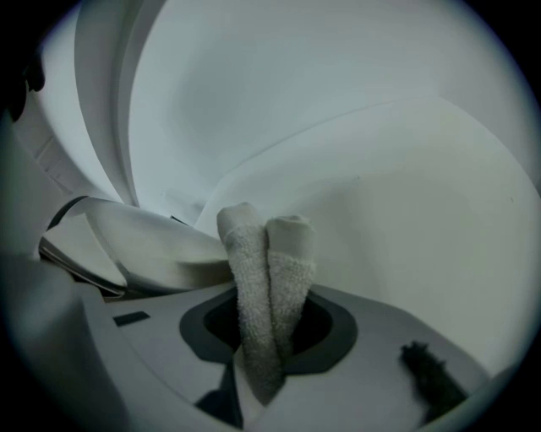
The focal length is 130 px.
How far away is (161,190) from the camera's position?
90.5cm

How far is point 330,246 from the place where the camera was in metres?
0.121

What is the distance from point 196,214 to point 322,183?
1.289m

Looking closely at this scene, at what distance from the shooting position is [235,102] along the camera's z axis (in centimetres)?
26.7

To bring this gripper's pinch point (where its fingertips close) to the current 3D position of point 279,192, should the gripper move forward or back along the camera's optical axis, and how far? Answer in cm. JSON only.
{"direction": "forward", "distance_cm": 12.0}

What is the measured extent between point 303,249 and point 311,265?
1.3cm

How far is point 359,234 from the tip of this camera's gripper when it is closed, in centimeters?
10.0

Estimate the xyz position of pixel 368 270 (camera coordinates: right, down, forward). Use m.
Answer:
(0.084, 0.048, 0.088)

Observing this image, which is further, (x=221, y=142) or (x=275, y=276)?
(x=221, y=142)

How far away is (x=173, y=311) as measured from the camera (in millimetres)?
48

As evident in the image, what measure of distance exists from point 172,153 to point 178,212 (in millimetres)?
1052

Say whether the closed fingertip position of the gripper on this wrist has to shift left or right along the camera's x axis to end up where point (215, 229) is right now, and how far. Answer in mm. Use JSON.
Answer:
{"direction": "left", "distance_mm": 136}

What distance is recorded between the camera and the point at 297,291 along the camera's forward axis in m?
0.070

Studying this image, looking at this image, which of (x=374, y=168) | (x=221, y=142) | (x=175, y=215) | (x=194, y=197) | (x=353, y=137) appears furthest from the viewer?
(x=175, y=215)

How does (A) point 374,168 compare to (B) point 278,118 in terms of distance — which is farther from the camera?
(B) point 278,118

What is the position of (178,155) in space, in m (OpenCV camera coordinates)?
(-0.431, -0.279, 0.494)

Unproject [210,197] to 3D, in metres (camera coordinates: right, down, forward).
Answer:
(-0.246, -0.070, 0.498)

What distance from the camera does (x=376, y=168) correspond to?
12.8 centimetres

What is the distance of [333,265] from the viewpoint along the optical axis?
0.360 feet

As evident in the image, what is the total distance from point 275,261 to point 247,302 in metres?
0.032

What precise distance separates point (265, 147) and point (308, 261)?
0.395 metres

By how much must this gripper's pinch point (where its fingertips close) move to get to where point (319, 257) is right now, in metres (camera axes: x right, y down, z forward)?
(0.058, -0.009, 0.016)

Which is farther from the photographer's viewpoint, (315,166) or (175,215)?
(175,215)

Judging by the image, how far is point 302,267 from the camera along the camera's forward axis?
7.3 centimetres

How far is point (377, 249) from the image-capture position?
0.091m

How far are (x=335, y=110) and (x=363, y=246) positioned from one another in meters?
0.316

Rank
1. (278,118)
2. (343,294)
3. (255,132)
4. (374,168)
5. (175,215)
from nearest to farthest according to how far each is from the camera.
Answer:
1. (343,294)
2. (374,168)
3. (278,118)
4. (255,132)
5. (175,215)
